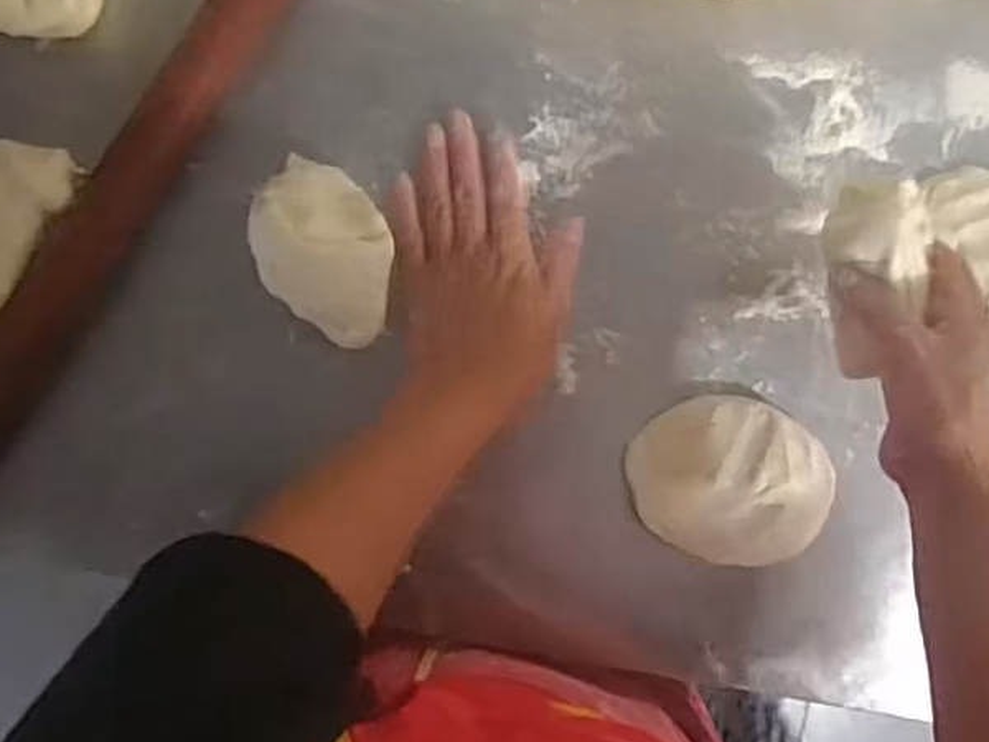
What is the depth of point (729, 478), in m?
0.537
